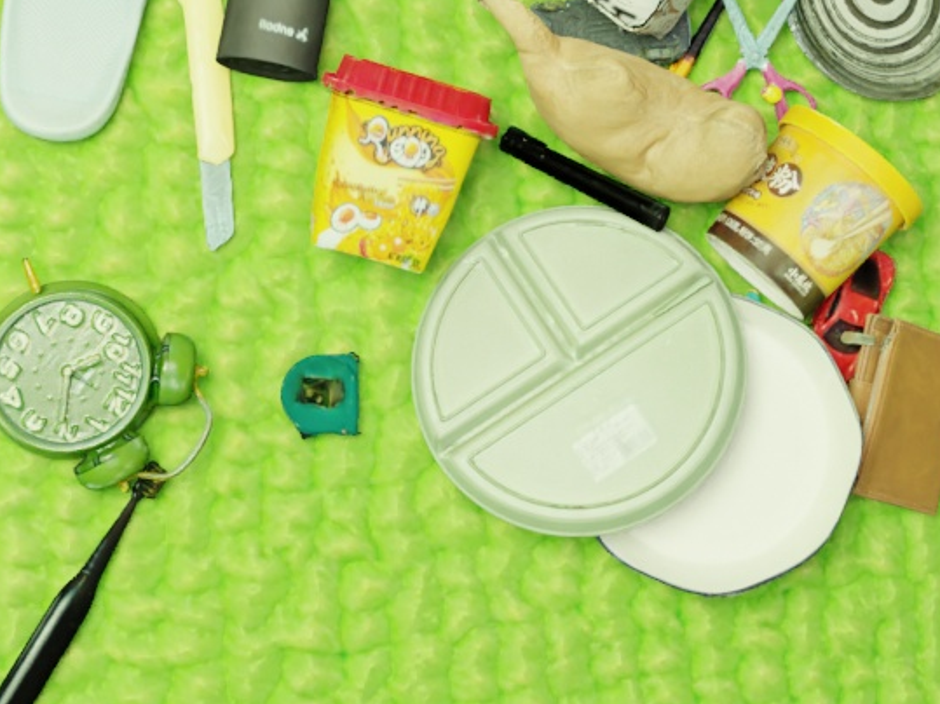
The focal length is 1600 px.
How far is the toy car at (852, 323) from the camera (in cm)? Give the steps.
Opposite edges: (886, 252), (836, 366)
Real span across the view ≈ 9.1 cm
Span in pixels = √((886 - 836)² + (366 - 252)²) = 124 px
Depth = focal length × real span / span in pixels = 1600 × 9.1 / 124 = 117.4 cm
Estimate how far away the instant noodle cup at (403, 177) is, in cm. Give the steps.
Opposite edges: (417, 75), (370, 260)
Real span across the view ≈ 12.7 cm
Span in pixels = √((417 - 370)² + (260 - 75)²) = 191 px
Depth = focal length × real span / span in pixels = 1600 × 12.7 / 191 = 106.4 cm
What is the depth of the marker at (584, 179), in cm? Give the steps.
Opposite edges: (499, 134), (667, 221)
Real span across the view ≈ 13.1 cm
Span in pixels = √((667 - 499)² + (221 - 134)²) = 189 px
Depth = focal length × real span / span in pixels = 1600 × 13.1 / 189 = 110.9 cm
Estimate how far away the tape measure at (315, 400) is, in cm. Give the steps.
Opposite edges: (320, 354), (320, 435)
Real span across the view ≈ 5.5 cm
Span in pixels = 435 - 354 = 81 px
Depth = focal length × real span / span in pixels = 1600 × 5.5 / 81 = 108.6 cm
